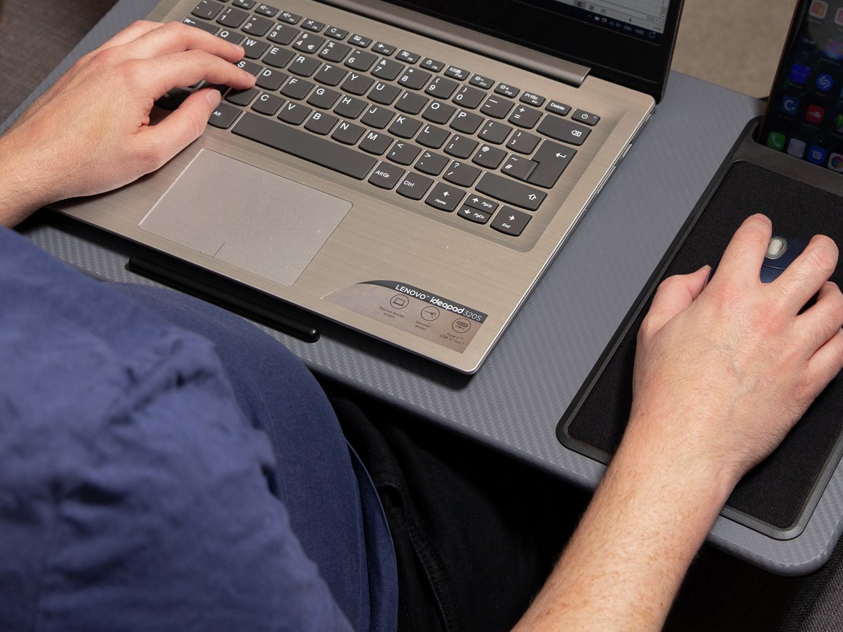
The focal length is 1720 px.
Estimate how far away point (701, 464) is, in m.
0.899
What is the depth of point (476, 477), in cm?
102.4
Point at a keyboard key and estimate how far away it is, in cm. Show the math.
Position in the image: (510, 191)
Edges: (479, 181), (543, 201)
Apparent span = √((543 − 479)² + (201 − 181)²) = 67 px
Real span ≈ 4.0 cm
Distance from the camera = focal length × real span ÷ apparent span = 1720 × 4.0 ÷ 67 = 102.7 cm
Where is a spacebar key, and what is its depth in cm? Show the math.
Position in the image: (306, 145)
Edges: (237, 122), (371, 169)
Apparent span = √((371 − 237)² + (169 − 122)²) = 142 px
Real span ≈ 8.8 cm
Distance from the camera = focal length × real span ÷ apparent span = 1720 × 8.8 ÷ 142 = 106.6 cm
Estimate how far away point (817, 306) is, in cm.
95.3
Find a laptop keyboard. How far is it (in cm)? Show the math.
Position in the image: (391, 115)
Edges: (184, 21), (559, 177)
Apparent span = √((559 − 184)² + (177 − 21)²) = 406 px
Real span ≈ 25.4 cm
Distance from the camera = focal length × real span ÷ apparent span = 1720 × 25.4 ÷ 406 = 107.6 cm
